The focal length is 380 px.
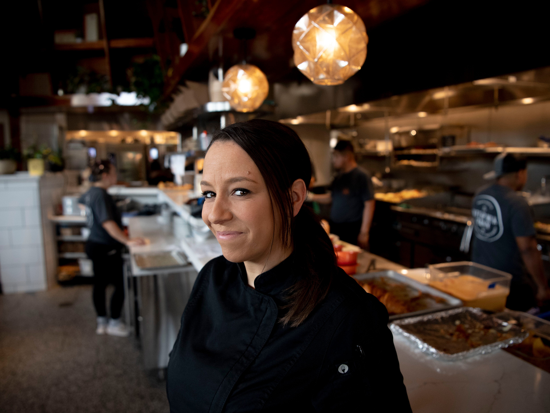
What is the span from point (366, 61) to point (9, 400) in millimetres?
3839

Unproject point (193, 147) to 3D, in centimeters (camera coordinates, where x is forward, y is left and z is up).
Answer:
(384, 83, 61)

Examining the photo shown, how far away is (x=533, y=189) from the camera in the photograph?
4.80m

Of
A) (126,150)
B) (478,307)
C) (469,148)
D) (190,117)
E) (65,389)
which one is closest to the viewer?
(478,307)

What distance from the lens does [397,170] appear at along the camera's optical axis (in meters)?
7.29

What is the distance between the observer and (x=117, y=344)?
392 centimetres

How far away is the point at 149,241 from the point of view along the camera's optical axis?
159 inches

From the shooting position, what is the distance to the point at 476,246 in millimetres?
3222

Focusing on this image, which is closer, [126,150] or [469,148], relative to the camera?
[469,148]

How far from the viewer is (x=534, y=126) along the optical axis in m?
4.91

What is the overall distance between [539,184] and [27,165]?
7562mm

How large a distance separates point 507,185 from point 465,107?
8.83 feet

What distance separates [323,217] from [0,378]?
209 inches

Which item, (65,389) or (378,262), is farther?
(65,389)

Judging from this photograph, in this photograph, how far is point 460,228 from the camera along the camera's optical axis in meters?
4.74

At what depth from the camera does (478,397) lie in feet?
3.98

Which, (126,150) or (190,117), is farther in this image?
(126,150)

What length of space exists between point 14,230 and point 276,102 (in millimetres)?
4416

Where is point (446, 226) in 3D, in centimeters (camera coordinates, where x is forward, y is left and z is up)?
(492, -223, -26)

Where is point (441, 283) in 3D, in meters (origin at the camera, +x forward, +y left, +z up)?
(2.07, -0.91, -0.42)

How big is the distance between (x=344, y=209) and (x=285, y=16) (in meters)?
2.86

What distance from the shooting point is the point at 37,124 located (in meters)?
7.86

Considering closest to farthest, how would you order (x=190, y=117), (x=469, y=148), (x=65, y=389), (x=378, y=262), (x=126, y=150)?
(x=378, y=262)
(x=65, y=389)
(x=190, y=117)
(x=469, y=148)
(x=126, y=150)
